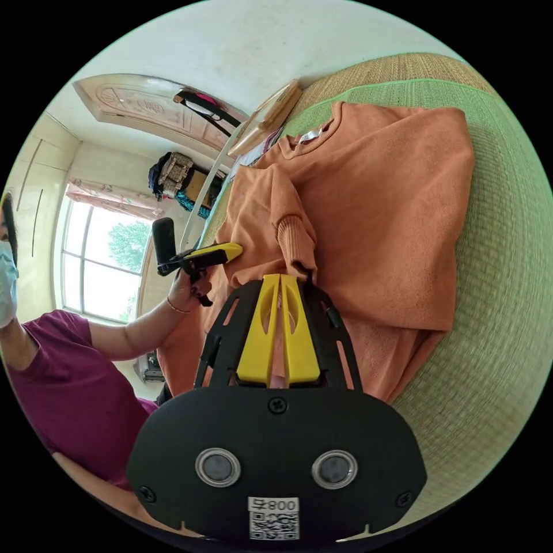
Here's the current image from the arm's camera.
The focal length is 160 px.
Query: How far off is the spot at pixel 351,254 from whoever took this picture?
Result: 13.8 cm
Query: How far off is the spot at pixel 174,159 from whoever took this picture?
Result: 130.9 cm
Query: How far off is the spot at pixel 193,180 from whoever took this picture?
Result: 165.7 cm
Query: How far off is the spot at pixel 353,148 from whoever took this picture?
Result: 15.3 cm
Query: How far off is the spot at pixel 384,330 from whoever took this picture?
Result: 11.3 cm
